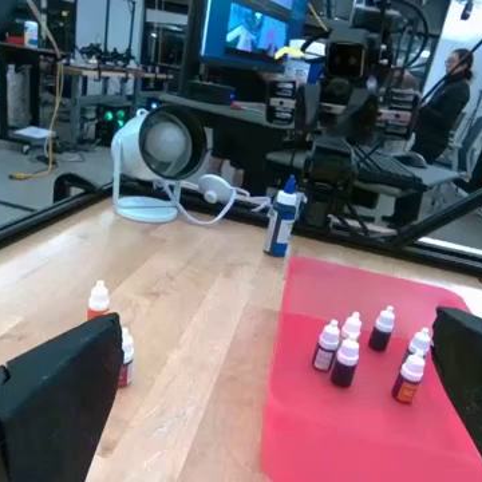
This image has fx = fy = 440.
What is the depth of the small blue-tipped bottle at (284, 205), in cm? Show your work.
Real size ≈ 11.5 cm
Edge pixels: (271, 255), (292, 176)
Size in pixels = √((292 - 271)² + (255 - 176)²) = 82 px
Distance from the camera = focal length × real size / size in pixels = 440 × 11.5 / 82 = 61.7 cm
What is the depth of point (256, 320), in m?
0.457
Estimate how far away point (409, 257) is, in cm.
70.2
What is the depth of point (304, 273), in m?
0.492
